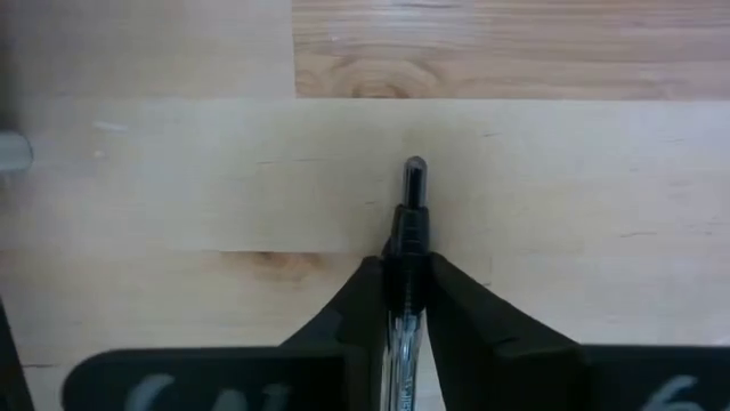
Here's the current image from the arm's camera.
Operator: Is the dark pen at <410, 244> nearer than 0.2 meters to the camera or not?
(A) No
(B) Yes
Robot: B
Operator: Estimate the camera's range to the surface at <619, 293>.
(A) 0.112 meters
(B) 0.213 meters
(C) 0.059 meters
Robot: A
